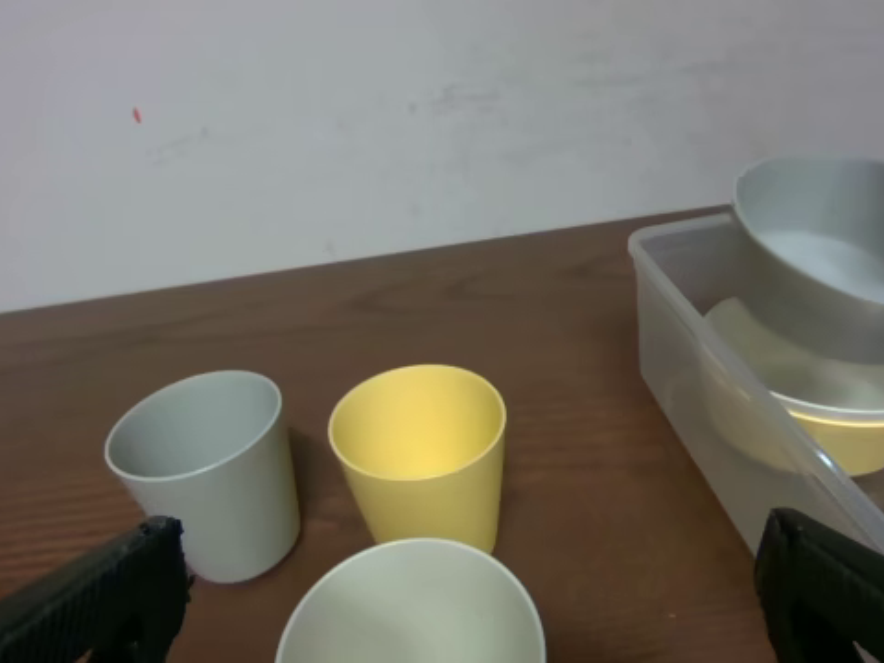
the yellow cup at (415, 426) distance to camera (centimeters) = 30.0
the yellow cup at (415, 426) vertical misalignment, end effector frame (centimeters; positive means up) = -10.2
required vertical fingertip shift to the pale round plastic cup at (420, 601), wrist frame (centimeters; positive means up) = -10.7
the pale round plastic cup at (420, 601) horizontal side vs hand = left
